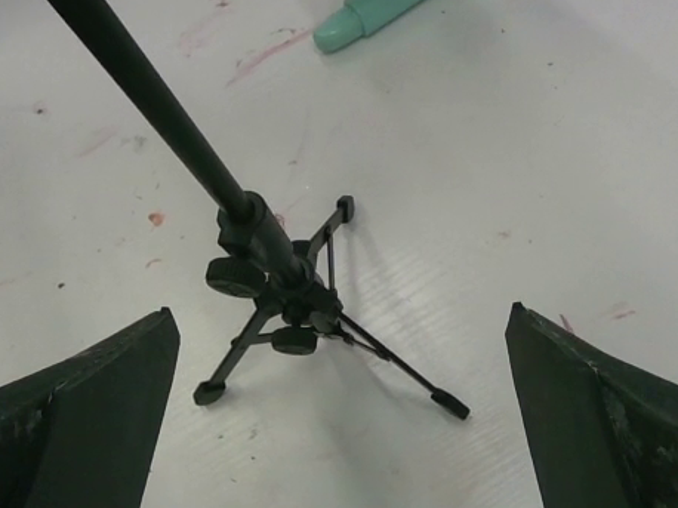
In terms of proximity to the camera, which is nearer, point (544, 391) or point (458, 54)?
point (544, 391)

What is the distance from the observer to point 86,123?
1.581 feet

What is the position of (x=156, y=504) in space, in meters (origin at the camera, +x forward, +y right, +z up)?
(0.346, -0.107, -0.147)

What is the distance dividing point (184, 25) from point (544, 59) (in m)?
0.303

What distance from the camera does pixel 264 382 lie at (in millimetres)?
362

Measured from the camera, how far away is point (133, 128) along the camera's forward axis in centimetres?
46.9

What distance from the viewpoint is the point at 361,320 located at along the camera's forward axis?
36.6 cm

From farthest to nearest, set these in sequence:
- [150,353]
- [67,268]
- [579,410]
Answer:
[67,268] → [150,353] → [579,410]

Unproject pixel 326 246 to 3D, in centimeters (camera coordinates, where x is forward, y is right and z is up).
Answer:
(39.3, -0.8, 0.5)

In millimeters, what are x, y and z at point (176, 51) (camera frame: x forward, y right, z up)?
(495, -137, 172)

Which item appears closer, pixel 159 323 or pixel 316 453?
pixel 159 323

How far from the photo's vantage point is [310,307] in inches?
11.11

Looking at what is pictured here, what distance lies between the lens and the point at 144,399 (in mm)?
128

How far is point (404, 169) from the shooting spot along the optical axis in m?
0.404

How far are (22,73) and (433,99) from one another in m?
0.367

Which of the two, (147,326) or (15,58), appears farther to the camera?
(15,58)

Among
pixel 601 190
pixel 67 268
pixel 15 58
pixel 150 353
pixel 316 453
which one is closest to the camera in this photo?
pixel 150 353

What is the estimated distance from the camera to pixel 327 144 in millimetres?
425

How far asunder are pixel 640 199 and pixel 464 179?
11.2 centimetres

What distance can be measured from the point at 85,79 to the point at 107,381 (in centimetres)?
46.4

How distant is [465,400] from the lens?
33.4cm

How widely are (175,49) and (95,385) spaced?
44.8 centimetres

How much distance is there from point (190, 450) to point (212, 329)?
0.076 meters
